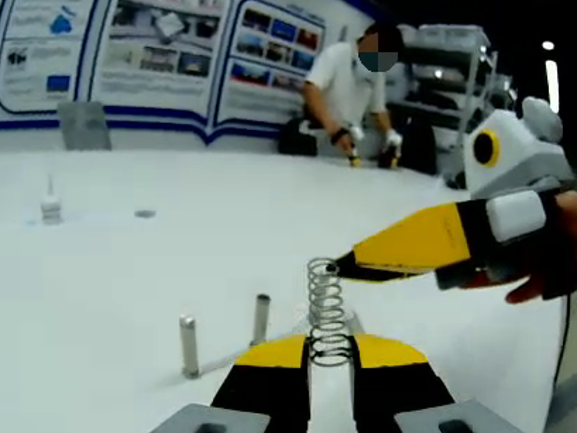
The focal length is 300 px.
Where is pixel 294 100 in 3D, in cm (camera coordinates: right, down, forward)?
(3.8, -108.7, 267.4)

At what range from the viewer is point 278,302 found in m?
0.328

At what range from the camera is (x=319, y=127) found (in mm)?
1573

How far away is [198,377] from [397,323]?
0.730 ft

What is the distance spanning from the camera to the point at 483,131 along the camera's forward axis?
0.566 ft

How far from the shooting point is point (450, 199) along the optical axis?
1102 mm

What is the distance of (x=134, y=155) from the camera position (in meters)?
0.894

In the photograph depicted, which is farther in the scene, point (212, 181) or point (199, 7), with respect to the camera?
point (199, 7)

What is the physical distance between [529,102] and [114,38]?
7.319ft

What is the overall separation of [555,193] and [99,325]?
37.9cm

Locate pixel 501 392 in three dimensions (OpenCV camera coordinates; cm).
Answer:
(19.8, 17.9, 19.8)

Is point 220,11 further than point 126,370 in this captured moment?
Yes

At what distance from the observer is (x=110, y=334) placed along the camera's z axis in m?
0.223

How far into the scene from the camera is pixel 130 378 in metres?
0.187

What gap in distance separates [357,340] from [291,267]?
1.024ft

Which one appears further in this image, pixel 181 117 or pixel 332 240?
pixel 181 117

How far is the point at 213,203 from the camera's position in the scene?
0.596 meters

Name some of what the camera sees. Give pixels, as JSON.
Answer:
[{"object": "blue-and-white wall posters", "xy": [47, 34]}]
